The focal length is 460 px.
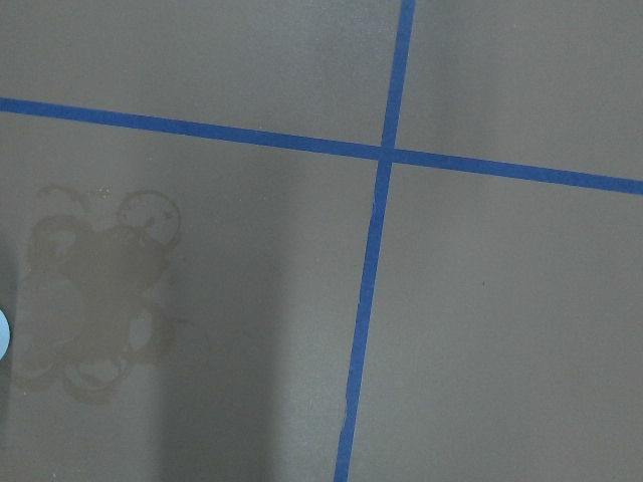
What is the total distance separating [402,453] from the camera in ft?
1.128

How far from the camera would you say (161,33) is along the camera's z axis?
13.19 inches

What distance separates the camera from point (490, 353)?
0.340 metres

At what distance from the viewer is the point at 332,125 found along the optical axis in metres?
0.335

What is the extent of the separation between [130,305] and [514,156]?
0.301 meters

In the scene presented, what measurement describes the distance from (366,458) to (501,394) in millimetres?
111

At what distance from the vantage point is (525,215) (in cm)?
33.6

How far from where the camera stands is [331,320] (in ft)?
1.117

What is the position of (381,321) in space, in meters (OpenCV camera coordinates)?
(0.044, 0.061, 0.340)

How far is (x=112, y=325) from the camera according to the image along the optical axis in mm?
342

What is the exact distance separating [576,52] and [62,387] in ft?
1.469

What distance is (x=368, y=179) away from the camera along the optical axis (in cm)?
33.7

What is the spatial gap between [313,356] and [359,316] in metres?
0.045

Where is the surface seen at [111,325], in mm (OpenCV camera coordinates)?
(-156, 64, 342)
